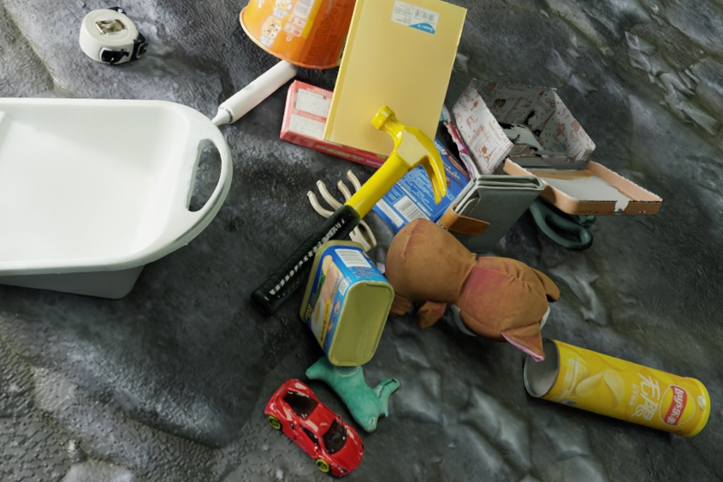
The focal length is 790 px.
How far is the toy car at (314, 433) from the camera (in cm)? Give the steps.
Edges: (274, 392), (357, 466)
Real span ≈ 10.7 cm
Span in the image = sqrt((357 - 274)^2 + (466 - 392)^2) = 111 px
Depth = focal length * real span / span in the image = 790 * 10.7 / 111 = 76.2 cm
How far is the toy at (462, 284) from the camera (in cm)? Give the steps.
Edges: (386, 258), (542, 322)
Real span ≈ 18.9 cm
Span in the image = sqrt((542 - 386)^2 + (322 - 258)^2) = 169 px
Depth = focal length * real span / span in the image = 790 * 18.9 / 169 = 88.3 cm
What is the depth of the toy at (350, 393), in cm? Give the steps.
Edges: (321, 357), (386, 416)
Real span ≈ 9.0 cm
Span in the image = sqrt((386 - 321)^2 + (416 - 357)^2) = 88 px
Depth = focal length * real span / span in the image = 790 * 9.0 / 88 = 80.8 cm
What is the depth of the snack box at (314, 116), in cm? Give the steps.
Edges: (281, 124), (385, 158)
Real span ≈ 13.9 cm
Span in the image = sqrt((385 - 281)^2 + (158 - 124)^2) = 109 px
Depth = focal length * real span / span in the image = 790 * 13.9 / 109 = 100.7 cm
